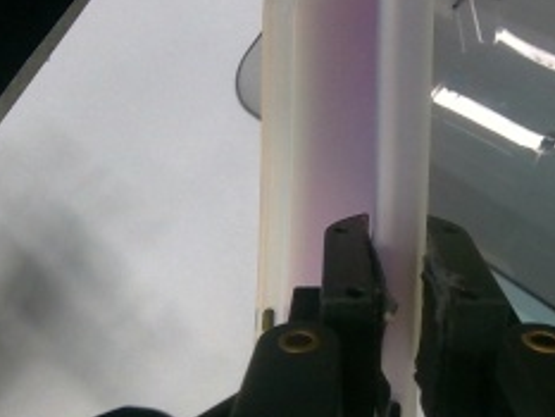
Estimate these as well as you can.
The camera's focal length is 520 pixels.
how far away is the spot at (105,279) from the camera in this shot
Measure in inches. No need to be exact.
14 inches

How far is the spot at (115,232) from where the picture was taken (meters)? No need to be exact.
0.37 meters

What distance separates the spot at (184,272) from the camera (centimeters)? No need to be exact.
34 centimeters

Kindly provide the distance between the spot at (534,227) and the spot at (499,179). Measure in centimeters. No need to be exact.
3 centimeters

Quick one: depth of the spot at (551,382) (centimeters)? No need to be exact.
6 centimeters

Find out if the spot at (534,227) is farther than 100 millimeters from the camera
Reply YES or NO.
YES

